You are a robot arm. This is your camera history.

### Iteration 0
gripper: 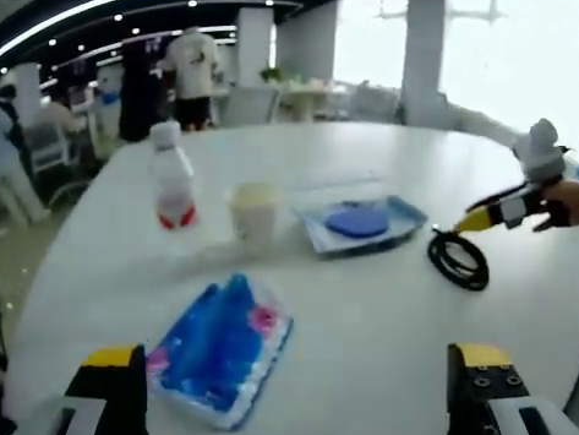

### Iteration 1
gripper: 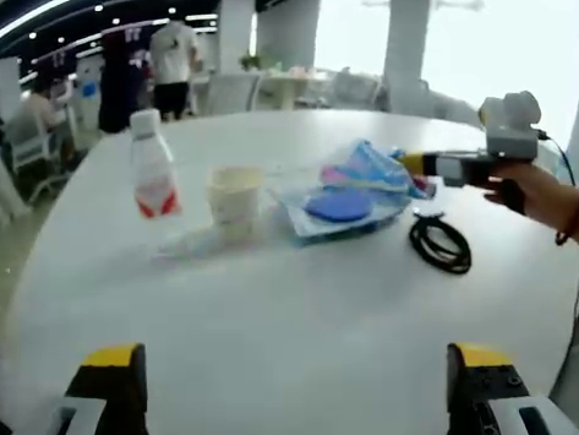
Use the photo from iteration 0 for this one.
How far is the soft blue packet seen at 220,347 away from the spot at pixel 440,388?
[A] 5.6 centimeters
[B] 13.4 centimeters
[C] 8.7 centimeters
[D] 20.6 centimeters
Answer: D
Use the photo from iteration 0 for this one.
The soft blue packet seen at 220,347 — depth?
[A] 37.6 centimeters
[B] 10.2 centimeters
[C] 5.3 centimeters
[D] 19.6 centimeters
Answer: D
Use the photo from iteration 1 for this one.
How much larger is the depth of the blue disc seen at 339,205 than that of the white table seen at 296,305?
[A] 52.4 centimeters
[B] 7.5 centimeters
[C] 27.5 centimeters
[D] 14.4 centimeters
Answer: D
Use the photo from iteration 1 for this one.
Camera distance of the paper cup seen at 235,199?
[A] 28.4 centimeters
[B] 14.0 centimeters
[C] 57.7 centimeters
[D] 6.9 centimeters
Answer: A
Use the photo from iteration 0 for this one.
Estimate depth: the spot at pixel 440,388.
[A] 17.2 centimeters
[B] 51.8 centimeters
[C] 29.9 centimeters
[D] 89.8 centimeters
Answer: A
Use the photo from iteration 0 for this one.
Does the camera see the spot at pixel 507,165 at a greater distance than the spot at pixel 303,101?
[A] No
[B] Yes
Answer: A
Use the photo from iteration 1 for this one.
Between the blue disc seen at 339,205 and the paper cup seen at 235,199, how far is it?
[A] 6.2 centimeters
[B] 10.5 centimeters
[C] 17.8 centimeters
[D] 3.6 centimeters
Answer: C
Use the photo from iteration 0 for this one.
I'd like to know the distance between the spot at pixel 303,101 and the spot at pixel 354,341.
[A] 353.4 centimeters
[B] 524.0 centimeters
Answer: A
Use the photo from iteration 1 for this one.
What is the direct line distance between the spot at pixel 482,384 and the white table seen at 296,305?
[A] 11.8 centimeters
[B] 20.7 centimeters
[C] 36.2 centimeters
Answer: B
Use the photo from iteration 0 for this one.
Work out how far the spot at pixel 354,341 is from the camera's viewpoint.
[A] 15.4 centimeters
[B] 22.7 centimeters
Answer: B
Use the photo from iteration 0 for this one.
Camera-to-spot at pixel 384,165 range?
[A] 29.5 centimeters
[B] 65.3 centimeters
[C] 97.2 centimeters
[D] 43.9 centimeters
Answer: B
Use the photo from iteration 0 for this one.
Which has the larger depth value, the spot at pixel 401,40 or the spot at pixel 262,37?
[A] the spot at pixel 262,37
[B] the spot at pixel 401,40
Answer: A
